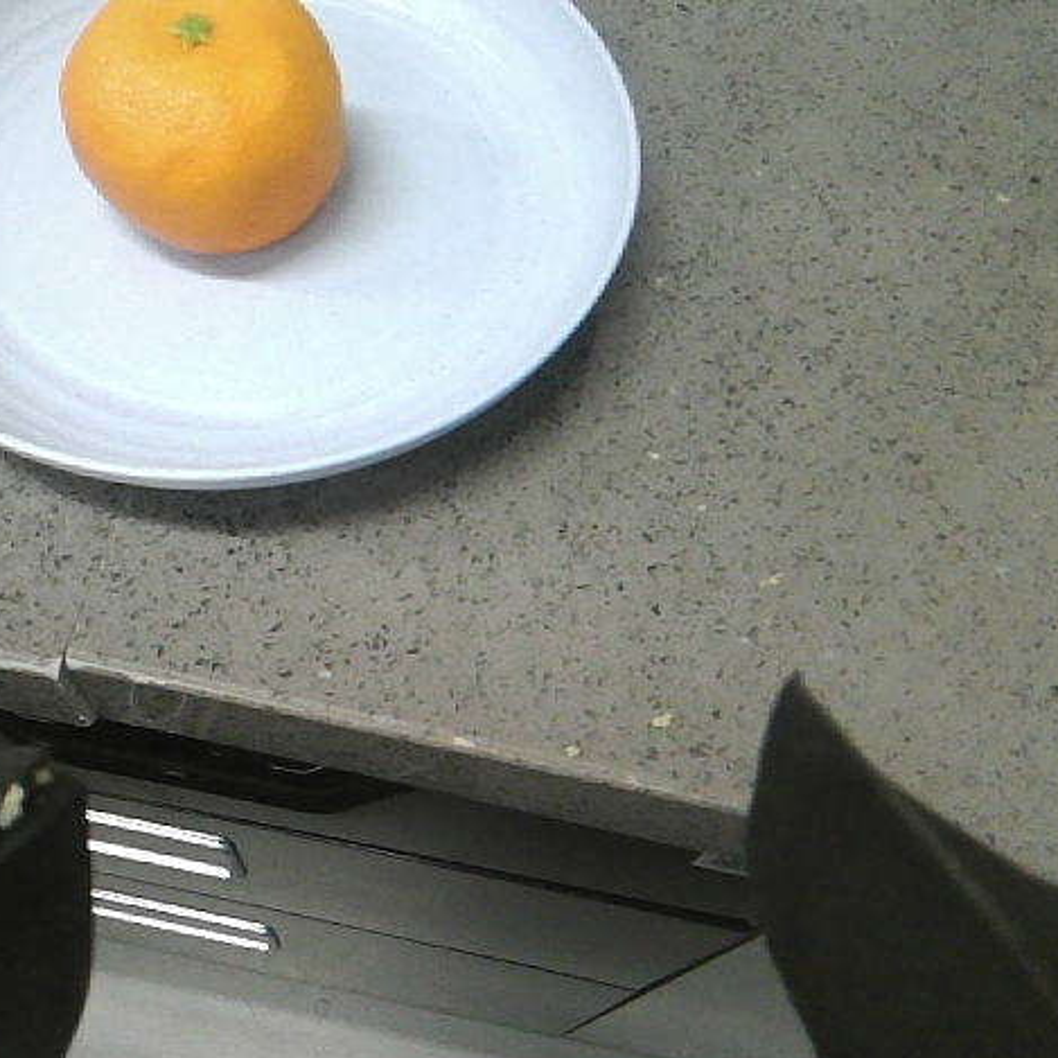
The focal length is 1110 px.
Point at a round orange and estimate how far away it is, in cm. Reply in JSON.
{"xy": [199, 102], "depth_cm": 27.5}
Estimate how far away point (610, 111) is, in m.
0.319
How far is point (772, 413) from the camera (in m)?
0.301
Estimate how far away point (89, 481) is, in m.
0.288
